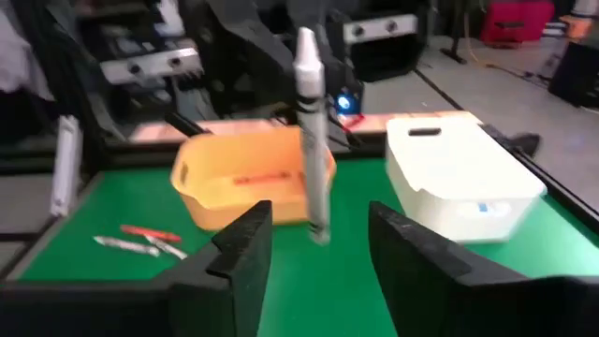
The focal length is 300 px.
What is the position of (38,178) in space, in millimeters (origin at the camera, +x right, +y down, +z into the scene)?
(-454, 23, 527)

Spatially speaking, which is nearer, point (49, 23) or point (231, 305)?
point (231, 305)

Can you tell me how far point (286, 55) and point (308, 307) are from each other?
276mm

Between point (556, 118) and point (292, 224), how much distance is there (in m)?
3.005

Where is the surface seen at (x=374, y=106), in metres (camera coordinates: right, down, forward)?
(0.710, -0.543, 2.791)

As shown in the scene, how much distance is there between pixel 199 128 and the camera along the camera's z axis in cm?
53.6

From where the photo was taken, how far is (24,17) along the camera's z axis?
396mm

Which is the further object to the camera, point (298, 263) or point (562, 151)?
point (562, 151)

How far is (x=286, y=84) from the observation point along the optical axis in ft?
0.345

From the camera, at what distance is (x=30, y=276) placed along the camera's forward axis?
0.352m

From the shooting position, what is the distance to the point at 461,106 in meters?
2.751

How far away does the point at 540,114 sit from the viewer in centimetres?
255.0

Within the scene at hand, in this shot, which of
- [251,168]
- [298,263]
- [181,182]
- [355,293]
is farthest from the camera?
[251,168]

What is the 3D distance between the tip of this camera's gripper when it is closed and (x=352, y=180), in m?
0.395

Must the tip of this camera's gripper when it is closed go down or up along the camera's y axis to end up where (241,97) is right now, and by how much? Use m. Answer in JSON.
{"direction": "up", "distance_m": 0.052}

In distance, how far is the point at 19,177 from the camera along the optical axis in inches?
20.89

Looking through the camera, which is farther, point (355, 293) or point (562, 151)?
point (562, 151)

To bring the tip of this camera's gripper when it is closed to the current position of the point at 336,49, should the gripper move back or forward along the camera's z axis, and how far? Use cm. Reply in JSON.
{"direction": "forward", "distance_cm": 4.6}

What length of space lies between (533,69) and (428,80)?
119.6 centimetres

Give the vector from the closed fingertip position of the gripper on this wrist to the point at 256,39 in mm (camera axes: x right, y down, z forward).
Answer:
(-26, -67, 9)

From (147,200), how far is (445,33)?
15.237ft

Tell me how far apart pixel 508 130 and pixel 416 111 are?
0.705m

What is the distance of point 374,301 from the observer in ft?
1.034

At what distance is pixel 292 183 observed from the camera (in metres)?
0.485

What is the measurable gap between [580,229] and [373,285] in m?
0.292

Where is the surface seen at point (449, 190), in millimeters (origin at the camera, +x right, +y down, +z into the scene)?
(172, 28, 342)

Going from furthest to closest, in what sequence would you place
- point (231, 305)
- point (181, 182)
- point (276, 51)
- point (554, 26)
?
point (554, 26) > point (181, 182) > point (276, 51) > point (231, 305)
